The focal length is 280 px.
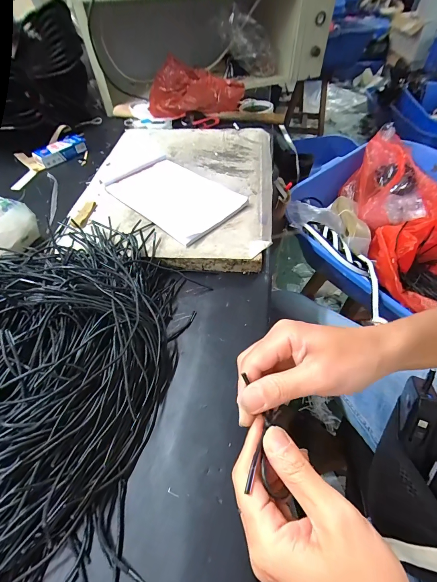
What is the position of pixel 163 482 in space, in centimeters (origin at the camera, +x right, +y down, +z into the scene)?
(-4.6, 16.0, 23.2)

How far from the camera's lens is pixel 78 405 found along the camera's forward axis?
0.787ft

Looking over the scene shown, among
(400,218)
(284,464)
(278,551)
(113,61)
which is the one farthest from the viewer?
(113,61)

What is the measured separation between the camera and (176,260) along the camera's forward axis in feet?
1.215

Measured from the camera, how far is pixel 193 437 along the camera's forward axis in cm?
25.0

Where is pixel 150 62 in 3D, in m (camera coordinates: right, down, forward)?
(-0.196, -0.654, 0.799)

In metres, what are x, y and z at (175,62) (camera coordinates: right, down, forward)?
(-0.117, -0.625, 0.764)

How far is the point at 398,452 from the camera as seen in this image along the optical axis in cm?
30.2

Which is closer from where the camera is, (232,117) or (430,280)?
(430,280)

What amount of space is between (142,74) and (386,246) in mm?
851

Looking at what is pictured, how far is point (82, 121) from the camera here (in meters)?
0.721

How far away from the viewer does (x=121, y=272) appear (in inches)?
12.55

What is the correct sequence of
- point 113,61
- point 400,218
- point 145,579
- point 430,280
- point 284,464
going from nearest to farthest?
1. point 284,464
2. point 145,579
3. point 430,280
4. point 400,218
5. point 113,61

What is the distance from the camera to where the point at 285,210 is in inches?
23.33

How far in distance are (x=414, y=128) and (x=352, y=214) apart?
4.719 ft

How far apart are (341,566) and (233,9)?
1.078m

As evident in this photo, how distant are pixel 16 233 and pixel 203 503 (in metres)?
0.405

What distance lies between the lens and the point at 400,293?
51.5 centimetres

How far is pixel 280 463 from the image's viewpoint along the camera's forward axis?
173mm

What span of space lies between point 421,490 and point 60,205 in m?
0.633

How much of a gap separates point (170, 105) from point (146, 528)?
77.2cm

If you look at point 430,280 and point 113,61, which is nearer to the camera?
point 430,280

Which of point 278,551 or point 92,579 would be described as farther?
point 92,579
